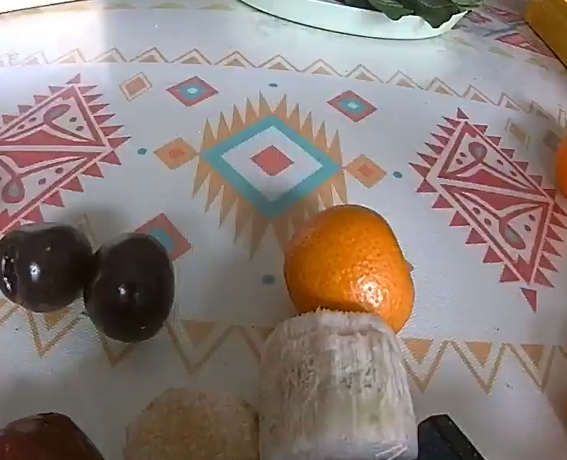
(1) camera to pixel [469, 262] distance pls
(A) 7 centimeters (B) 16 centimeters
Solution: (B) 16 centimeters
(2) Please give distance of pixel [30, 313] from pixel [184, 458].
(A) 10 centimeters (B) 7 centimeters (C) 16 centimeters
Solution: (B) 7 centimeters
(3) So how far is pixel [89, 261] from pixel [110, 136]?
(A) 4 centimeters (B) 8 centimeters
Solution: (B) 8 centimeters
(4) the depth at pixel [184, 458]?
(A) 16 centimeters (B) 9 centimeters
Solution: (B) 9 centimeters
